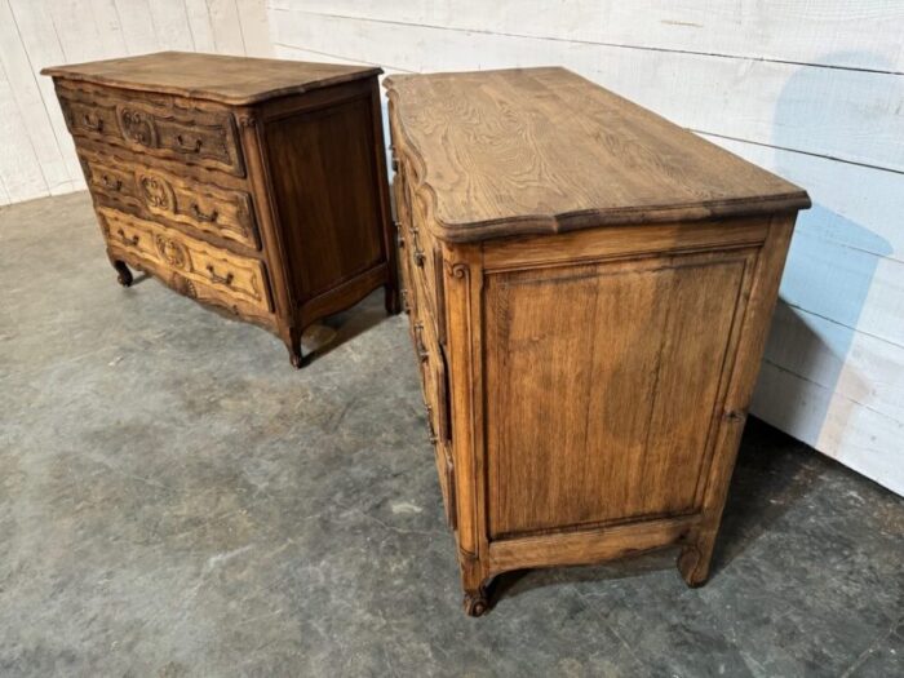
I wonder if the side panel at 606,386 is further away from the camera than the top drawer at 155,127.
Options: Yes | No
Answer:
No
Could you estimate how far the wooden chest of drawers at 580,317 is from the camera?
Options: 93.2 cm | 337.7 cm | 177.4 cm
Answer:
177.4 cm
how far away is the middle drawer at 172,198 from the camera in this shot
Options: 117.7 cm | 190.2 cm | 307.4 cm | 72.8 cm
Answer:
307.4 cm
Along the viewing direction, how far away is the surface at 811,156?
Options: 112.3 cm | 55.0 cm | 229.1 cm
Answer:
229.1 cm
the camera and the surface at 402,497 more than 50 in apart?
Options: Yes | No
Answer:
Yes
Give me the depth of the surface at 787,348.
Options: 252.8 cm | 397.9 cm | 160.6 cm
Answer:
252.8 cm
